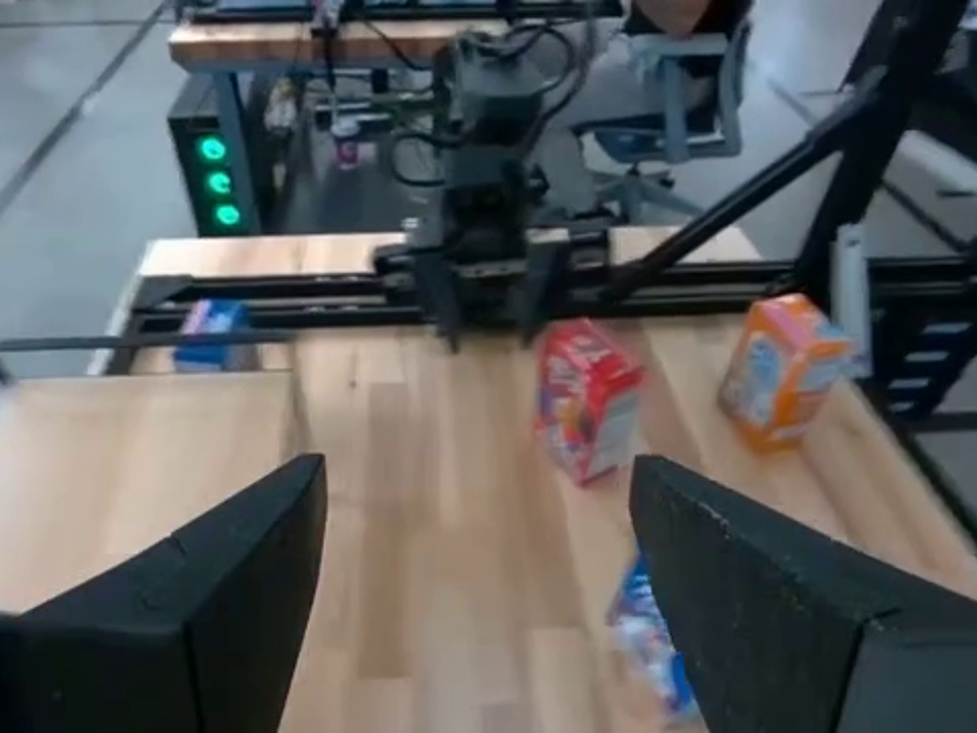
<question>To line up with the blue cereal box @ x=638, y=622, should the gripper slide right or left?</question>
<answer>Right.</answer>
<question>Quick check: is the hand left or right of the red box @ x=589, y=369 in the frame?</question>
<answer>Left.</answer>
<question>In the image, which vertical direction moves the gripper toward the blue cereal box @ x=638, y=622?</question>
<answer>Down.</answer>
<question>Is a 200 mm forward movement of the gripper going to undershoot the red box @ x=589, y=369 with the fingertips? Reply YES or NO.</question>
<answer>YES.</answer>
